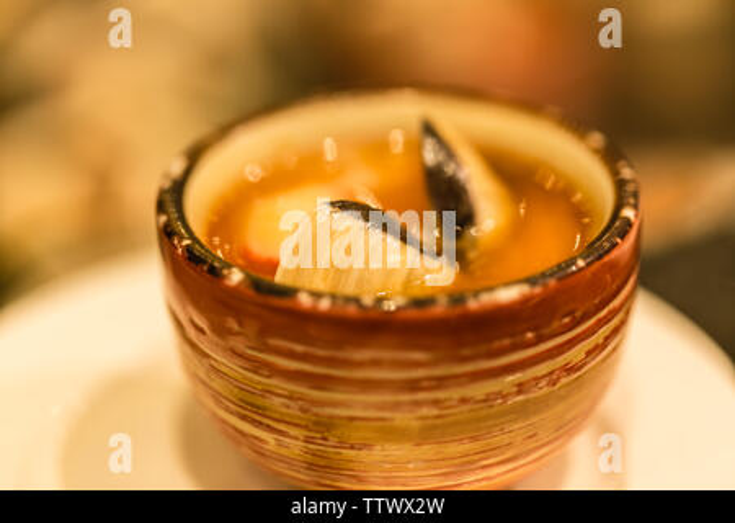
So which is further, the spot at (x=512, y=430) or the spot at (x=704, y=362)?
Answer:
the spot at (x=704, y=362)
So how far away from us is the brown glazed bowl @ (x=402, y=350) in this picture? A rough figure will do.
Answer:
24 cm
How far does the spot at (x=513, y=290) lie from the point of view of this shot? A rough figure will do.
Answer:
24 cm
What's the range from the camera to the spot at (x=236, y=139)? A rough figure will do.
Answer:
31 cm
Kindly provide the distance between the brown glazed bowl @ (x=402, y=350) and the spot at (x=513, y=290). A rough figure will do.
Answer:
2 cm
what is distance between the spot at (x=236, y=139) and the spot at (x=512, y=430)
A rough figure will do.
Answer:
10 cm
